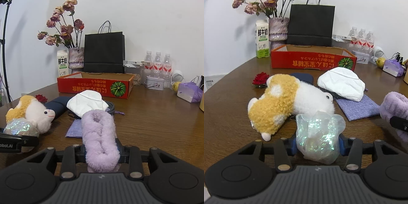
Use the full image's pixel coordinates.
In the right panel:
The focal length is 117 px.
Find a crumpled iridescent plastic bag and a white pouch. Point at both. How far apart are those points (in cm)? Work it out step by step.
Crumpled iridescent plastic bag: pixel (317, 133), depth ≈ 11.3 cm
White pouch: pixel (341, 85), depth ≈ 26.8 cm
Difference in the image plane ≈ 9.2 cm
Depth difference = 26.8 - 11.3 = 15.5 cm
Total distance = √(difference in the image plane² + depth difference²) = √(9.2² + 15.5²) = 18.0 cm
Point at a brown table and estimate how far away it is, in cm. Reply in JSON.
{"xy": [225, 119], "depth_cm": 17.9}
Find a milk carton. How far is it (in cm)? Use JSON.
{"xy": [262, 42], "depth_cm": 53.7}
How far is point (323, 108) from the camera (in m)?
0.167
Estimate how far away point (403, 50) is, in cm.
69.5
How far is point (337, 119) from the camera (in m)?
0.125
